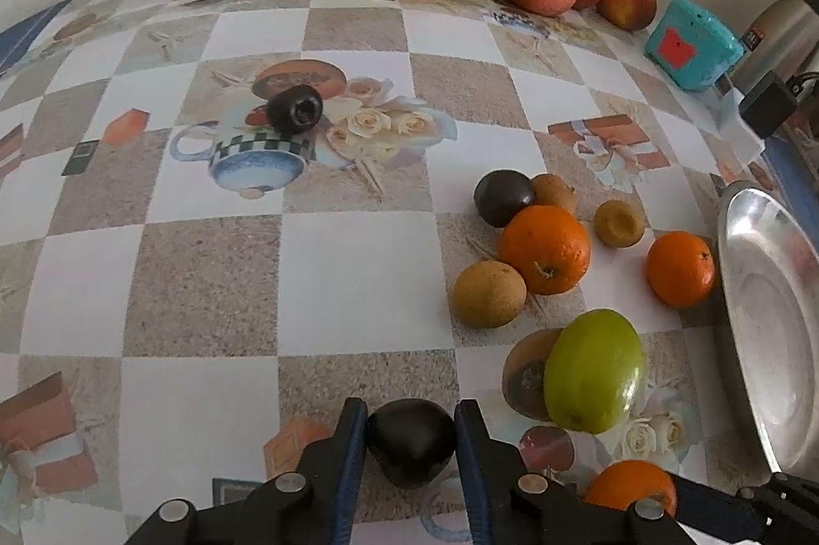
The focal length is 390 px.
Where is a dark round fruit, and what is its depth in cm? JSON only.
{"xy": [411, 436], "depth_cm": 11.0}
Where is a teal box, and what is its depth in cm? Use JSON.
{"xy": [690, 44], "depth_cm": 24.3}
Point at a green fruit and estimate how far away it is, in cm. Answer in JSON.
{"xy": [595, 370], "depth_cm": 12.2}
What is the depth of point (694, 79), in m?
0.269
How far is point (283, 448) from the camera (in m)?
0.126
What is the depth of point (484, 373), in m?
0.148
